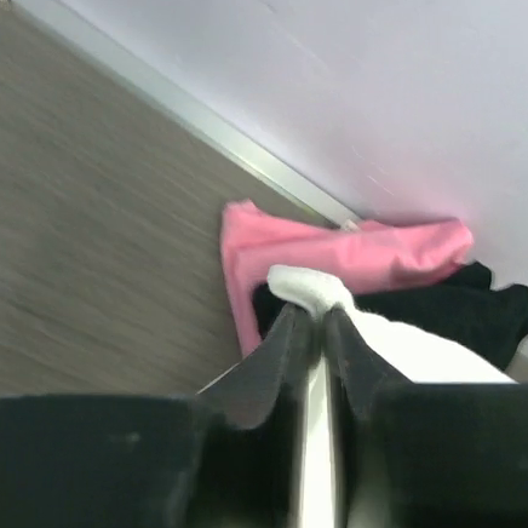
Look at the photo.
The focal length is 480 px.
> left or right to line up w/ the cloth near 380,257?
right
> Along the gripper's pointing direction, would the cloth near 380,257 lie beyond a 270mm advance?
No
